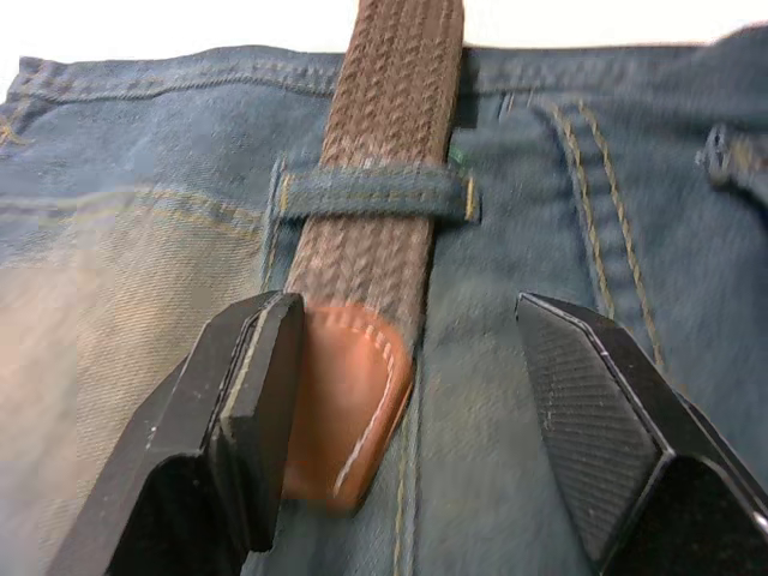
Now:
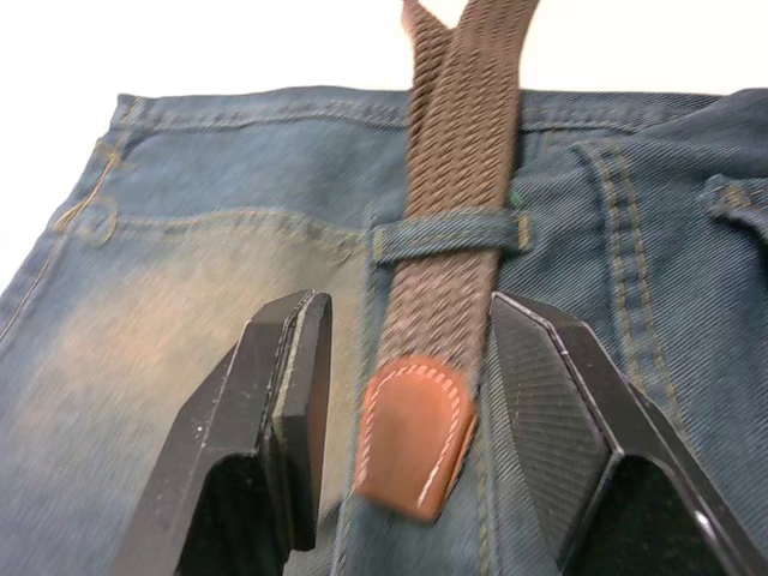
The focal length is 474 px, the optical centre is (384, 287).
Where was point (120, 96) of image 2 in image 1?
[23, 61]
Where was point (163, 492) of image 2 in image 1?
on the gripper
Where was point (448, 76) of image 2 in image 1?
[392, 27]
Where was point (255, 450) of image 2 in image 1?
on the gripper
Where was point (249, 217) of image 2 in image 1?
[143, 196]
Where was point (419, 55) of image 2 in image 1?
[362, 7]
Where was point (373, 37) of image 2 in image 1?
out of view
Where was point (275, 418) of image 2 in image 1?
on the gripper
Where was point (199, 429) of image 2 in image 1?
on the gripper
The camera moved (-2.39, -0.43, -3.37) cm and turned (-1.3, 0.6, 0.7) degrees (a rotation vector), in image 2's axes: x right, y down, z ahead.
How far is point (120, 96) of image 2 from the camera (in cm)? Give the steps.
In image 1: (23, 61)
Lens distortion: small
Without the rotation = (23, 61) rotated by (1.3, -0.6, -0.7) degrees = (8, 50)
Disparity in x = 8 - 120 = -112 px
Pixels from centre = 8 - 384 = -376 px
Depth = (focal length × move right - pixels from centre × move ahead) / disparity = (474 × (-2.39) - (-376) × (-3.37)) / (-112) = (-1132.86 - 1267.12) / (-112) = -2399.98 / (-112) = 21.4 cm
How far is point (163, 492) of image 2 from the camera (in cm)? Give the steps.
In image 1: it moves with the camera, so can't triangulate
Estimated depth ≈ 5.4 cm
